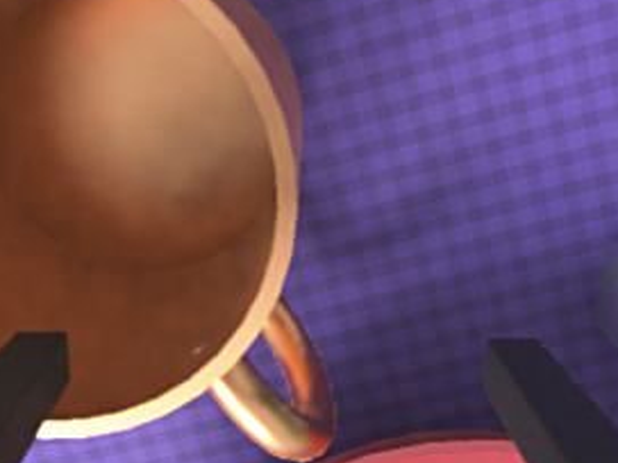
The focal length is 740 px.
Q: What's the camera's distance to the surface at 614,291 (millimetres)?
A: 196 mm
Q: What's the camera's distance to the mug at 48,173 (millimetres)?
A: 193 mm
Q: What's the camera's distance to the surface at 582,21 (millimetres)?
A: 186 mm
Q: What's the camera's distance to the surface at 223,232 (millimetres)?
A: 198 mm
Q: What's the camera's distance to the surface at 469,371 (millimetres)?
A: 214 mm
Q: What's the camera's distance to the surface at 473,112 (millimetres)?
A: 192 mm
Q: Quick check: how far is the surface at 469,371 from the mug at 48,173 (millimetres)?
A: 129 mm
